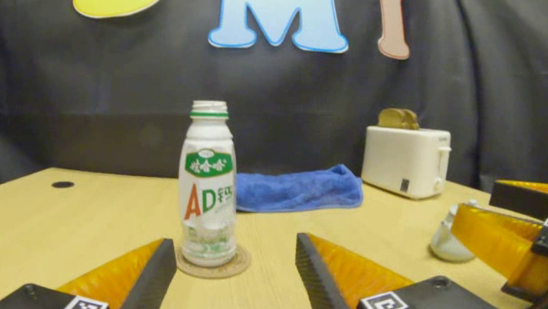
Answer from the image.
The segment joining the round coaster at pixel (213, 266) and the spot at (271, 265) has a length of 2.7 in.
The distance between the lens and the round coaster at pixel (213, 266) is 10.4 in.
The spot at (109, 208) sits 15.5 in from the camera.
In terms of distance to the camera, between the spot at (271, 265) and the spot at (142, 226) the larger belongs to the spot at (142, 226).
